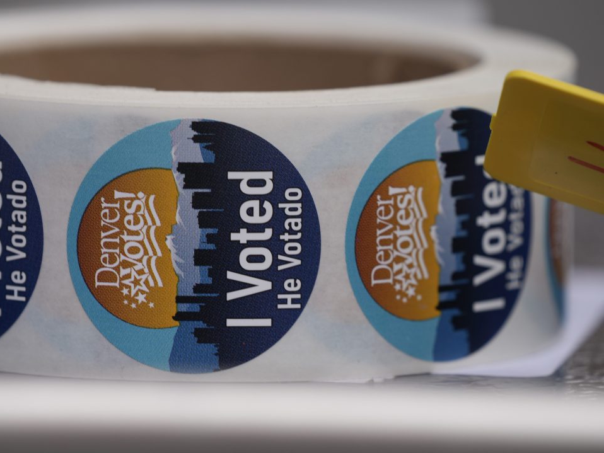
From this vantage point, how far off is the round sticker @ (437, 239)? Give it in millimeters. 309mm
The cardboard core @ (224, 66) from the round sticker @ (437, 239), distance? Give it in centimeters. 9.1cm
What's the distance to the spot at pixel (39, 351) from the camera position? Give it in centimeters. 30.8cm
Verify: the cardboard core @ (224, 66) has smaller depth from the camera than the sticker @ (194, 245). no
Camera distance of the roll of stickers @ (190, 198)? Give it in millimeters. 300mm
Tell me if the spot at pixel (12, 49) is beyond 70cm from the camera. no
